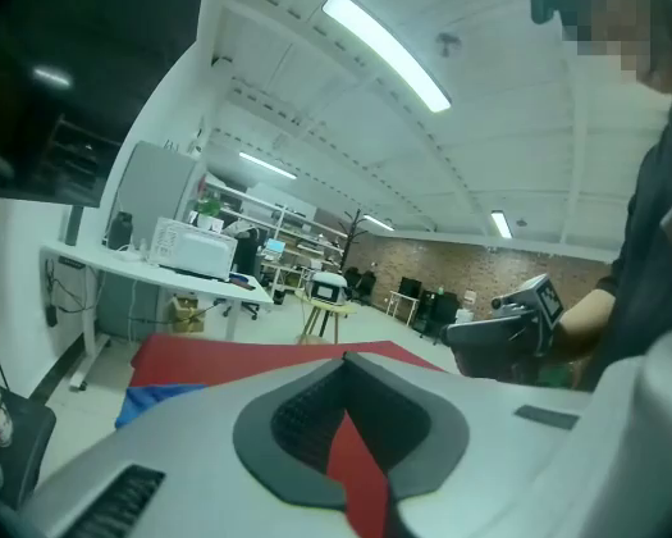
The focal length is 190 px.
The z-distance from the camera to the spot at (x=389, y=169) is 3119 millimetres.
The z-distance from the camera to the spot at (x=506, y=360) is 186 millimetres.
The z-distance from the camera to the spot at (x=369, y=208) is 5305 millimetres.
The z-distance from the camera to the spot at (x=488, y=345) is 190 millimetres.
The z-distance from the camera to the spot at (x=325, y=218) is 5762 millimetres.
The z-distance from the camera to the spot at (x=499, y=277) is 3597 millimetres.
